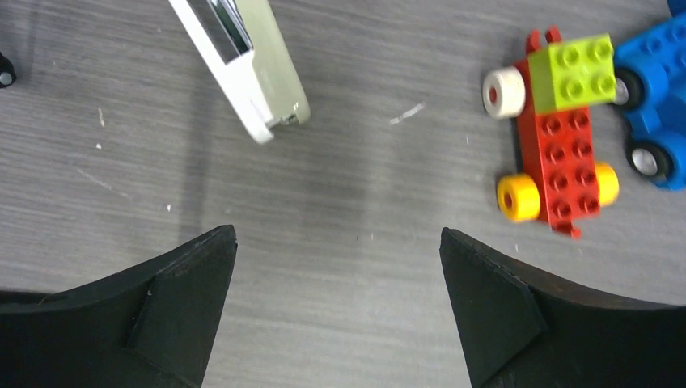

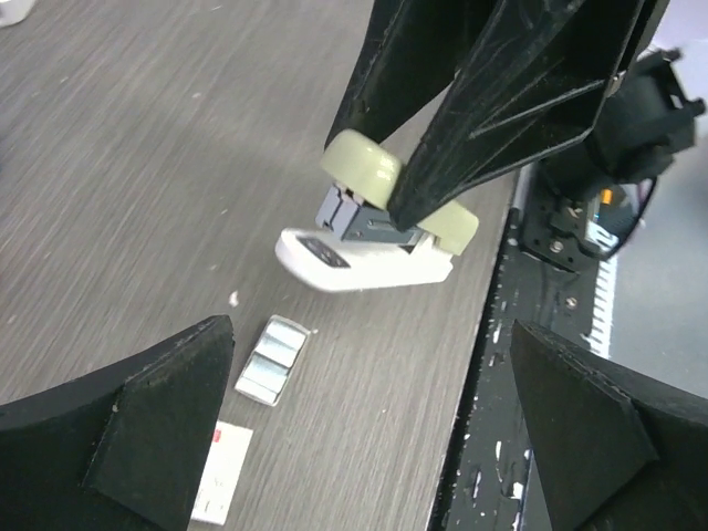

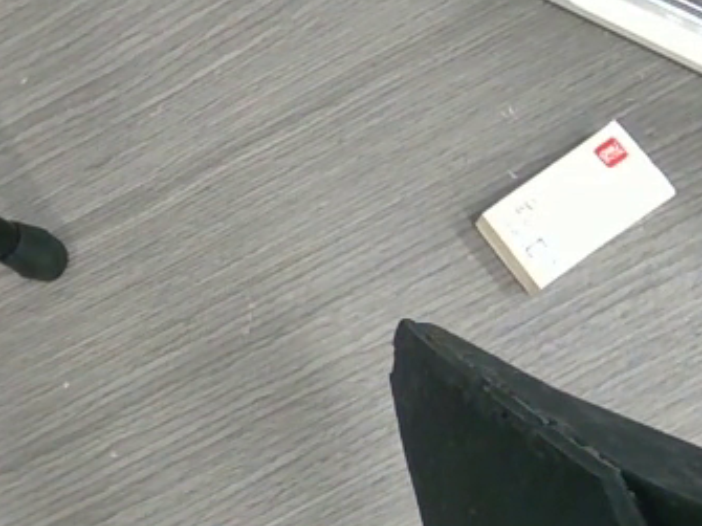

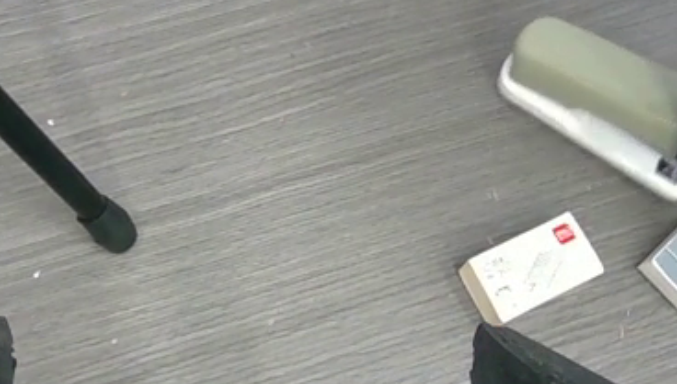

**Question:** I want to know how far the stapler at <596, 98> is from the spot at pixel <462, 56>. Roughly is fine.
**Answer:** 70 millimeters

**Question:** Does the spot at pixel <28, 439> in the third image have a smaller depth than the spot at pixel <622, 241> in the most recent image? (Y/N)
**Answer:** Y

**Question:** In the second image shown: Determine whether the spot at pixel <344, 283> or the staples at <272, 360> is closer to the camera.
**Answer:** The spot at pixel <344, 283>

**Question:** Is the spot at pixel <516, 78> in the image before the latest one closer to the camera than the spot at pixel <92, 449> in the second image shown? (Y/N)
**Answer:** N

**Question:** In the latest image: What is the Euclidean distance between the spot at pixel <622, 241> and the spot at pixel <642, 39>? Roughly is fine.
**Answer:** 111 millimeters

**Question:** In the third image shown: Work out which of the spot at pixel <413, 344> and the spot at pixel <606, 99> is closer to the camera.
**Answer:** The spot at pixel <413, 344>

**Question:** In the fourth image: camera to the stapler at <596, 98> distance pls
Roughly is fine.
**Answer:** 369 millimeters

